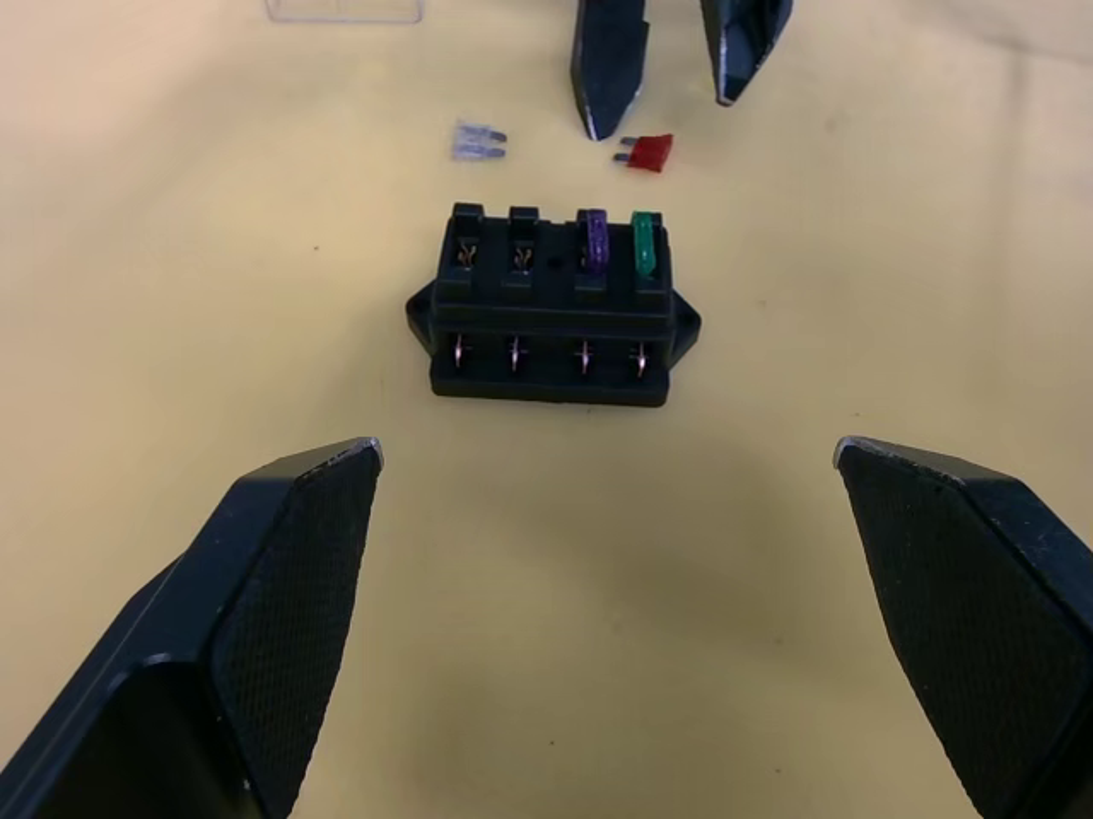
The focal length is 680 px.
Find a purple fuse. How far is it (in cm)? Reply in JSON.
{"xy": [598, 260], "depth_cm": 17.0}
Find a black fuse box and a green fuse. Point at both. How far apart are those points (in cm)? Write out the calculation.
Black fuse box: pixel (540, 311), depth ≈ 16.7 cm
Green fuse: pixel (642, 220), depth ≈ 17.6 cm
Offset across the image ≈ 3.6 cm
Depth offset = 17.6 - 16.7 = 0.9 cm
Distance = √(offset across the image² + depth offset²) = √(3.6² + 0.9²) = 3.7 cm
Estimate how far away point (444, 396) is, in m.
0.186
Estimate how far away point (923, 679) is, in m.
0.080
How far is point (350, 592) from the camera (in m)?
0.093
